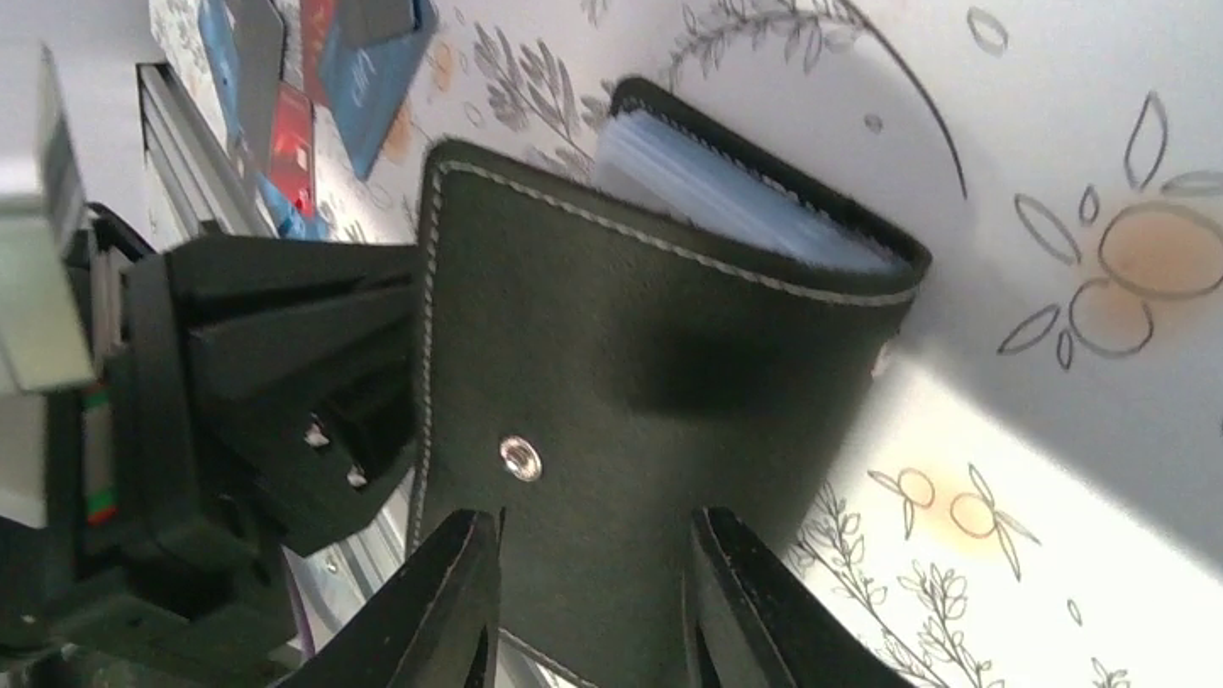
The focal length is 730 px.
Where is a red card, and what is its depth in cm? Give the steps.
Pixel: (290, 161)
Edges: (291, 87), (291, 202)
Span in pixels = 202 - 87 = 115 px
Physical span: about 5.4 cm
Distance = focal length * physical span / span in pixels = 730 * 5.4 / 115 = 34.3 cm
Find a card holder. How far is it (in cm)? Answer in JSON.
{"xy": [644, 358], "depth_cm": 9.3}
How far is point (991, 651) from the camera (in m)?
0.111
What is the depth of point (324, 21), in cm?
27.1
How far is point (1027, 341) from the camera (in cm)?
9.9
